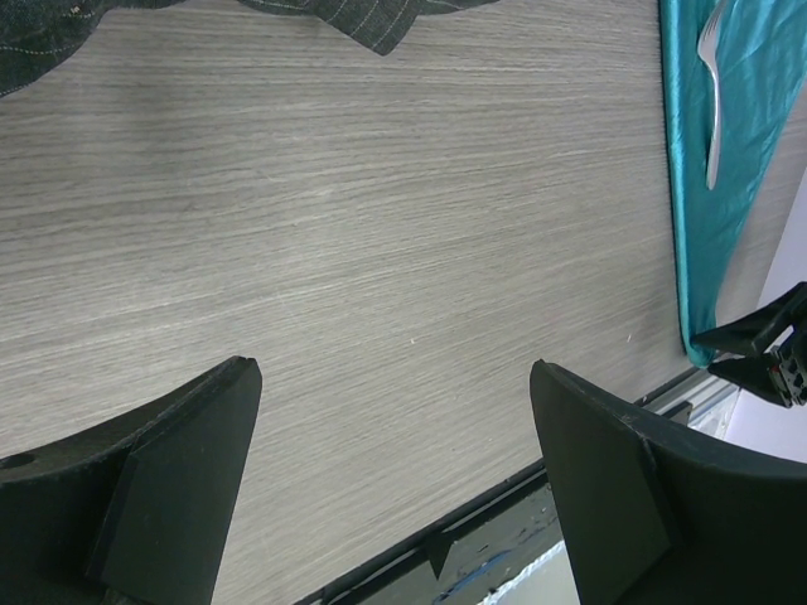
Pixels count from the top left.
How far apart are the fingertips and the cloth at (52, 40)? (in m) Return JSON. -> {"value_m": 0.134}
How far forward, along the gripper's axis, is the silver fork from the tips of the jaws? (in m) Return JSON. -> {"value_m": 0.318}
